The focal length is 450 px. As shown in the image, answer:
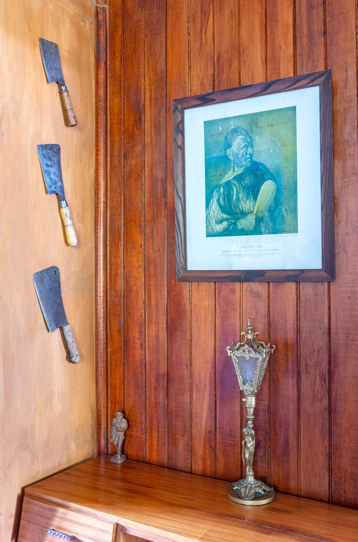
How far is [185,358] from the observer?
1514 mm

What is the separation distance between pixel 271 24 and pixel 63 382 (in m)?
1.32

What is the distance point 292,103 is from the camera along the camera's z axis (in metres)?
1.33

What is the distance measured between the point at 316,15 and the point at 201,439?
1337 millimetres

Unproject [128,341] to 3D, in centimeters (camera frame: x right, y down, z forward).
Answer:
(-18, 25, 164)

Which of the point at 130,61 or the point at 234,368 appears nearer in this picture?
the point at 234,368

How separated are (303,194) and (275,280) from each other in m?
0.26

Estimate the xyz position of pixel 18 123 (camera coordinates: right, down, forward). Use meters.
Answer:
(-0.48, -0.45, 1.37)

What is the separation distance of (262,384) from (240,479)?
0.94 feet

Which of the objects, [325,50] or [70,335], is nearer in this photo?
[325,50]

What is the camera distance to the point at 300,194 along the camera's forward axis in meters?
1.31

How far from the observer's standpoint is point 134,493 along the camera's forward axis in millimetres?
1318

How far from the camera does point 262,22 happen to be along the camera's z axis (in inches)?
54.4

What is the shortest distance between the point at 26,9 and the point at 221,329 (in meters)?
1.17

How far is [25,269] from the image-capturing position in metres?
1.38

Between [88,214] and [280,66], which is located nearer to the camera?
[280,66]

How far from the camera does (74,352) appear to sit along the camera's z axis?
1.55 m

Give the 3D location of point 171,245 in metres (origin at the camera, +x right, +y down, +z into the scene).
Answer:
(-0.02, -0.09, 1.55)

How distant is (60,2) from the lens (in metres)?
1.53

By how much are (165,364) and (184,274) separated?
0.32 m

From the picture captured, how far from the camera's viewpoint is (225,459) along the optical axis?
143 cm
